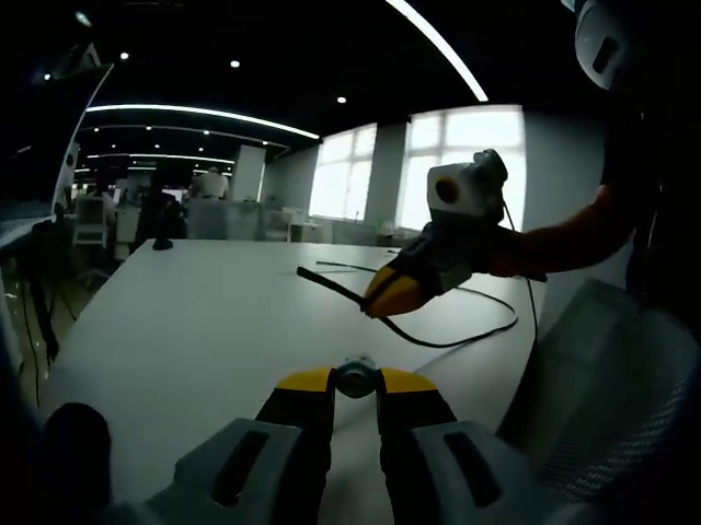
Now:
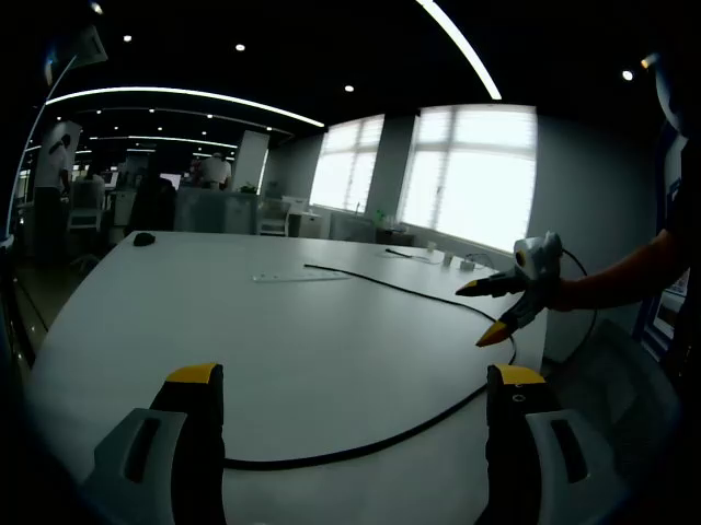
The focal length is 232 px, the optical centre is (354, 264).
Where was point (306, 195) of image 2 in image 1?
[305, 206]
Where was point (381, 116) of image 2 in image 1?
[374, 125]
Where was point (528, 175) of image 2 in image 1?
[520, 171]
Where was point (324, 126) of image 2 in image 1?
[319, 137]
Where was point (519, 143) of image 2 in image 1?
[508, 141]
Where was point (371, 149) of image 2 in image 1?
[366, 158]
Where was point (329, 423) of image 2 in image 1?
hidden
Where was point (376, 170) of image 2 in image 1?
[372, 178]
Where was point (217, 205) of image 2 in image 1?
[227, 214]
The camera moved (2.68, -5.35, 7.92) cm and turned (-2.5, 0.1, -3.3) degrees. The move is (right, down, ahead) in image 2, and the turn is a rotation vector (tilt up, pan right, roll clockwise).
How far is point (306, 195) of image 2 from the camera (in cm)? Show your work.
Same point in image 1: (305, 206)
Lens distortion: small
Without the rotation = (305, 206) rotated by (2.5, -0.1, 3.3) degrees = (308, 192)
Disparity in y = 192 − 195 = -3 px, too small to triangulate
Depth by eye ≈ 498.4 cm
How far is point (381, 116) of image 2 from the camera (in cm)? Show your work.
Same point in image 1: (374, 125)
Lens distortion: too large to triangulate
Depth by eye ≈ 335.5 cm
